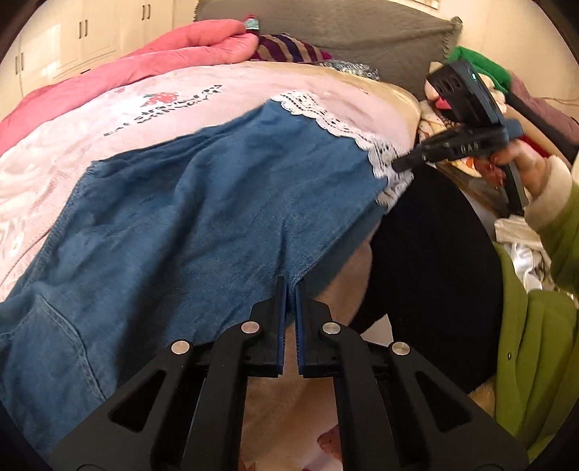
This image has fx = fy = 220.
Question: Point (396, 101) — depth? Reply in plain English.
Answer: Point (396, 101) appears at a camera distance of 0.580 meters.

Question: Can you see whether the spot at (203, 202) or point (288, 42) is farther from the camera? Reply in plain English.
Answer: Comparing how far the spot at (203, 202) and point (288, 42) are from the camera, the farther is point (288, 42).

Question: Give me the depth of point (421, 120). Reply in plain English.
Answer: Point (421, 120) has a depth from the camera of 0.682 meters.

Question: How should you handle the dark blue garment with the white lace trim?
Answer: Grip the fabric gently and move it slowly so the lace trim doesn't snag or tear.

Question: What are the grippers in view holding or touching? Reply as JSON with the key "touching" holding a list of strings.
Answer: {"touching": ["dark blue garment with white lace trim"]}

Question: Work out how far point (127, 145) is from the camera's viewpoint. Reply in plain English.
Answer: The picture puts point (127, 145) at a depth of 0.229 meters.

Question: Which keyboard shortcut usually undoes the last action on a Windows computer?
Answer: Ctrl+Z

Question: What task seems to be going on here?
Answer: Handling or folding clothes on a bed

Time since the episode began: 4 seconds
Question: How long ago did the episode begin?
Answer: 4 seconds ago

